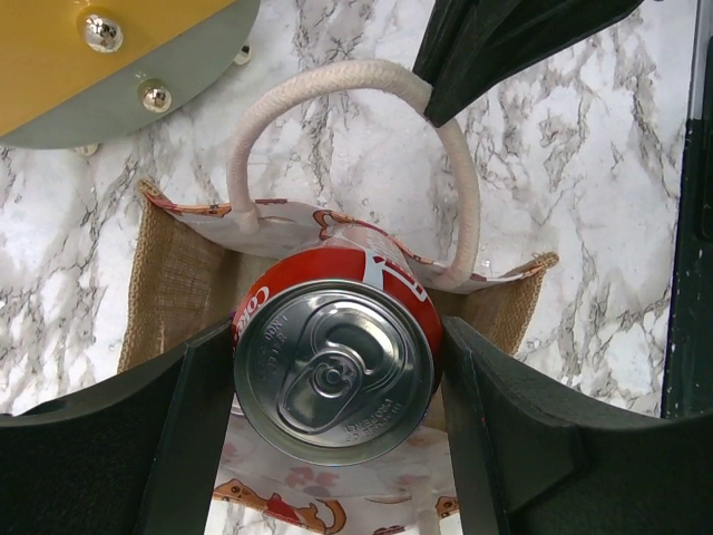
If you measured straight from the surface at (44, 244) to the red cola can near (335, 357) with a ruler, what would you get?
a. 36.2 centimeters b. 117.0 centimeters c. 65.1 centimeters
a.
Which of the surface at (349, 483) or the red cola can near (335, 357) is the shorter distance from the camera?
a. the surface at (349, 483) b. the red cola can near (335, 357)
b.
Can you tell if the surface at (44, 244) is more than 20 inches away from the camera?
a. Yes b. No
b.
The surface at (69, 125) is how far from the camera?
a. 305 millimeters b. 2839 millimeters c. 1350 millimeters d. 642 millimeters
a.
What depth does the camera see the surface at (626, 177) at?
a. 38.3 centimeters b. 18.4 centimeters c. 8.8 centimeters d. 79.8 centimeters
a.
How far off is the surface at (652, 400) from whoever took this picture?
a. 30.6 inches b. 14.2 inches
b.
